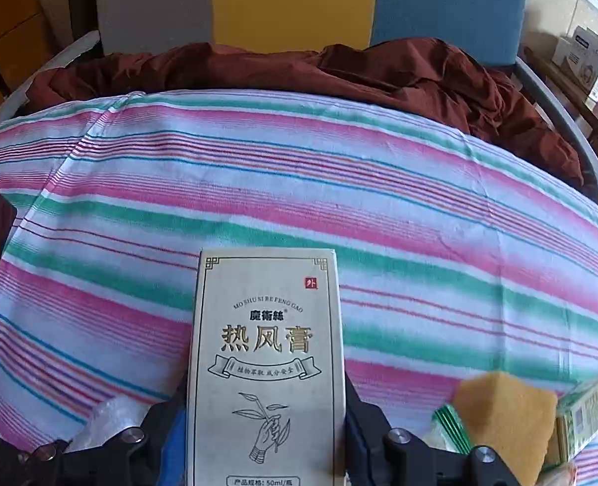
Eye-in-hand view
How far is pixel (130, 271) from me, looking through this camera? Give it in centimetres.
~15.6 cm
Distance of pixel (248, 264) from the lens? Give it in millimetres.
~108 mm
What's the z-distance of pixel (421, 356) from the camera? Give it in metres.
~0.142 m
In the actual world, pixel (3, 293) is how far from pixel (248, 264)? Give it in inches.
~7.9 in
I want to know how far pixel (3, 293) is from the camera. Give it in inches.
~5.6 in
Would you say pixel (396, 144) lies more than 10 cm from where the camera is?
yes
